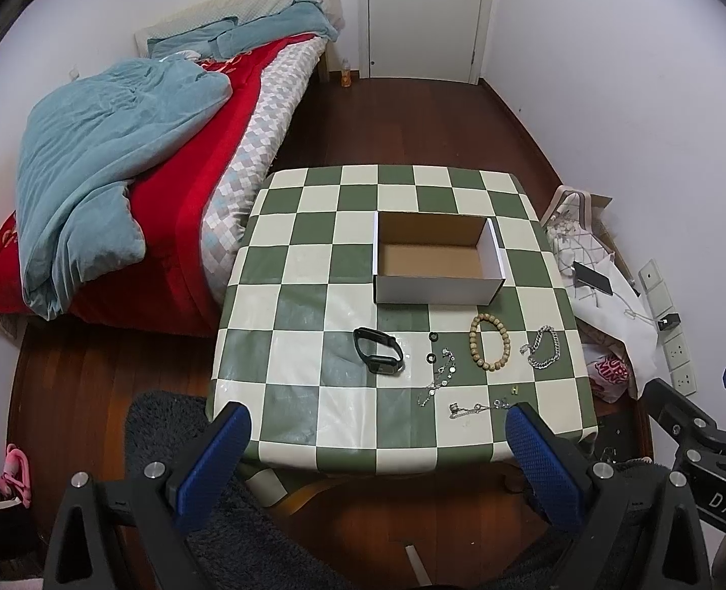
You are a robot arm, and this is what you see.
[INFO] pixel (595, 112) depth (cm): 82
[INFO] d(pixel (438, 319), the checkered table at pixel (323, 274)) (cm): 19
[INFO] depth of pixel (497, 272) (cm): 41
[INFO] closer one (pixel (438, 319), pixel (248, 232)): pixel (438, 319)
